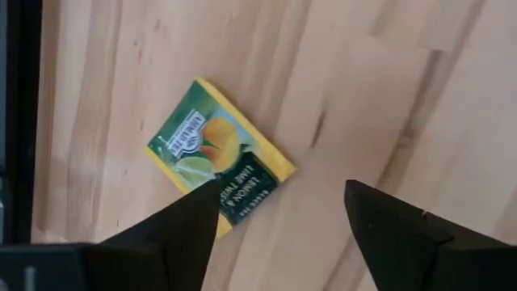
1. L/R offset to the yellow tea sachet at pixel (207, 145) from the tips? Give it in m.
0.042 m to the left.
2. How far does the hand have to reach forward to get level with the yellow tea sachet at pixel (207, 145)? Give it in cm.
4.8 cm.
